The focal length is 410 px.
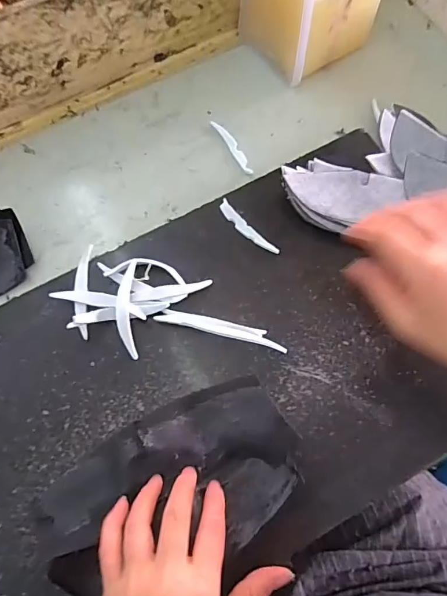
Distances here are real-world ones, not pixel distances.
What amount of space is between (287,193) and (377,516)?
32.4cm

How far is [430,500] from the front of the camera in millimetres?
404

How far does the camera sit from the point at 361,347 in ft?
1.159

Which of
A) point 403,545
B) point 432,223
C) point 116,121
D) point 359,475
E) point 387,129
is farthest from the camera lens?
point 116,121

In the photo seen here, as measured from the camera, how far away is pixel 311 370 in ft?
1.143

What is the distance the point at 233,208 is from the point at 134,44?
0.245 m

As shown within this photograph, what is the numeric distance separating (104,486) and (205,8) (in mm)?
519

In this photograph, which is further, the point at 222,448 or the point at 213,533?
the point at 222,448

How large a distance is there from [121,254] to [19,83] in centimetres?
23.6

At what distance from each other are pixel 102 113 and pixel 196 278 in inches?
10.22

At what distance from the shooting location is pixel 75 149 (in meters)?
0.482

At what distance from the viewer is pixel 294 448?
32.2cm

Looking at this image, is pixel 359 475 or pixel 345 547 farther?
pixel 345 547

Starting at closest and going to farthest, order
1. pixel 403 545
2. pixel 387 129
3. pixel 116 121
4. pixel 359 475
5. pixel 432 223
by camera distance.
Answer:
1. pixel 432 223
2. pixel 359 475
3. pixel 403 545
4. pixel 387 129
5. pixel 116 121

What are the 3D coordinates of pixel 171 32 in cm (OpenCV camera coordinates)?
(-6.1, -30.9, 49.9)

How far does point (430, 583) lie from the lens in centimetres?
36.0

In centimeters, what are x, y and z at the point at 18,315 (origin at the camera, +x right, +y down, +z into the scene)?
(-18.6, 1.7, 37.7)

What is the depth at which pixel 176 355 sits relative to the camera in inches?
14.08

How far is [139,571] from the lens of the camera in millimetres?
250

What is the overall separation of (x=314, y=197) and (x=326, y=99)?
0.600 feet

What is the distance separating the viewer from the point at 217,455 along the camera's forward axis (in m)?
0.322

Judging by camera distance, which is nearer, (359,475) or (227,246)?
(359,475)

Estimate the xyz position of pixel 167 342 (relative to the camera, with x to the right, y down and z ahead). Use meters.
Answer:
(-0.049, 0.039, 0.362)
